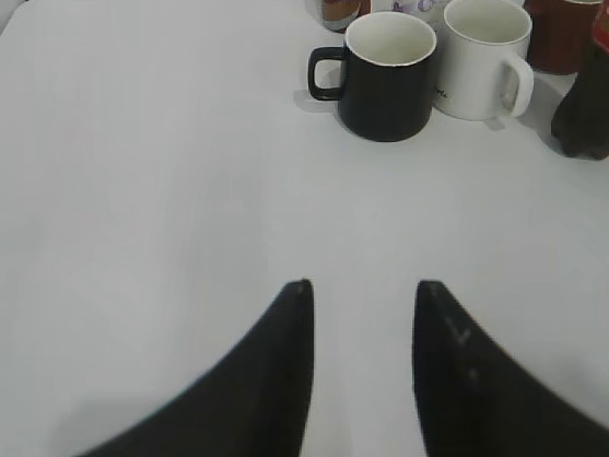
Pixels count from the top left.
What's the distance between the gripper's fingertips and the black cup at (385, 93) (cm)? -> 35.2
